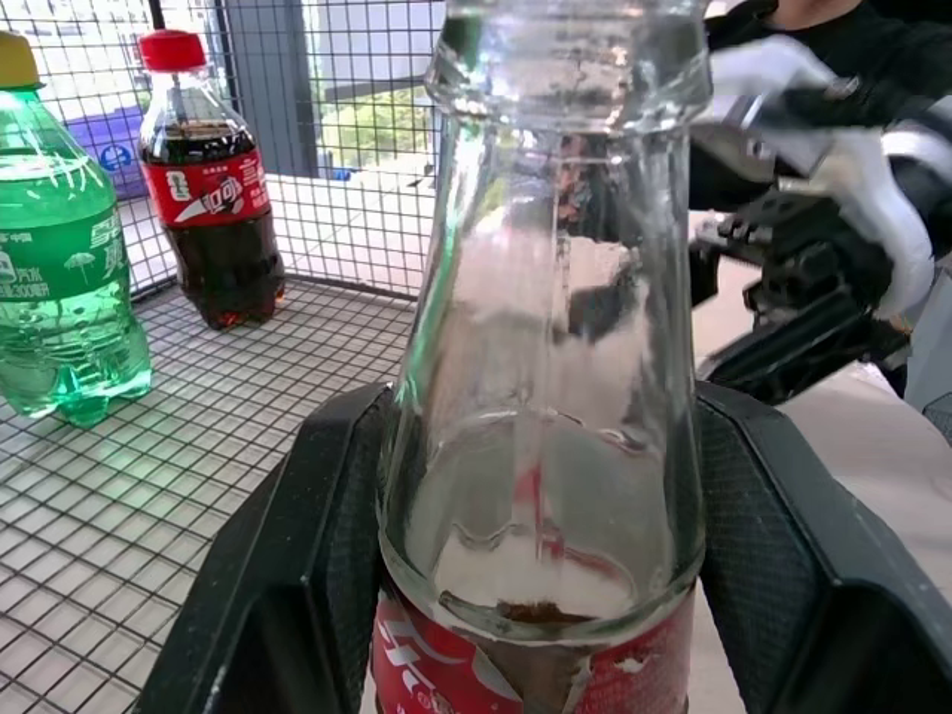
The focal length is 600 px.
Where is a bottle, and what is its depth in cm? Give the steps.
Position in the image: (203, 170)
Edges: (168, 29), (241, 321)
Apparent span = √((241 − 168)² + (321 − 29)²) = 301 px
Actual span ≈ 15.2 cm
Distance from the camera = focal length × actual span ÷ apparent span = 600 × 15.2 ÷ 301 = 30.3 cm
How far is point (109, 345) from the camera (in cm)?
26.4
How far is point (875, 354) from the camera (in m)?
0.188
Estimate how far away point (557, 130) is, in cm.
6.6
